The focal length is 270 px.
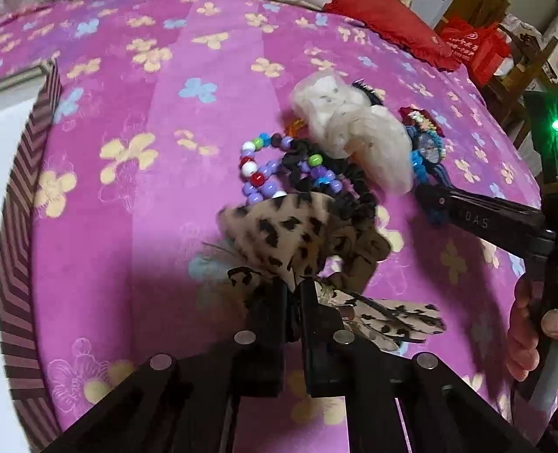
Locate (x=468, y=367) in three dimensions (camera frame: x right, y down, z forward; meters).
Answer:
(0.152, 0.116, 0.157)

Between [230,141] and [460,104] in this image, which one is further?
[460,104]

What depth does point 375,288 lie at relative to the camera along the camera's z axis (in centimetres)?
17.0

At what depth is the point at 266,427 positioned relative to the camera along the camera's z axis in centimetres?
11.1

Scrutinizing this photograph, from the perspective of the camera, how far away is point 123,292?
12.4 centimetres

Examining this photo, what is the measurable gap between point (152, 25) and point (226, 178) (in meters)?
0.298

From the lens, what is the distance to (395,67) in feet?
1.359

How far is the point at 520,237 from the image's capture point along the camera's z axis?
10.5 centimetres

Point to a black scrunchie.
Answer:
[351, 194]

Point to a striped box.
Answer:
(22, 216)

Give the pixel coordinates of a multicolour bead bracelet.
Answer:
(259, 172)

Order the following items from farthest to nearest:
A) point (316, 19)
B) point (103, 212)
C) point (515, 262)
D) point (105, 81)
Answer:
point (316, 19)
point (515, 262)
point (105, 81)
point (103, 212)

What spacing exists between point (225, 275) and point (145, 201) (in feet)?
0.222

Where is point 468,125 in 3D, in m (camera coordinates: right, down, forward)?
(0.365, -0.195, 0.400)

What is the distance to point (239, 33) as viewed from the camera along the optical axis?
295 mm

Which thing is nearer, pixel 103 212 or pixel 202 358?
pixel 202 358

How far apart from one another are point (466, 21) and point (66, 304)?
1.647 meters

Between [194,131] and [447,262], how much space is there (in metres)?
0.237

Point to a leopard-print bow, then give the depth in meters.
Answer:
[285, 238], 0.114 meters

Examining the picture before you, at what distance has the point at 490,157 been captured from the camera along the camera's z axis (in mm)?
365

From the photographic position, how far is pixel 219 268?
5.81 inches
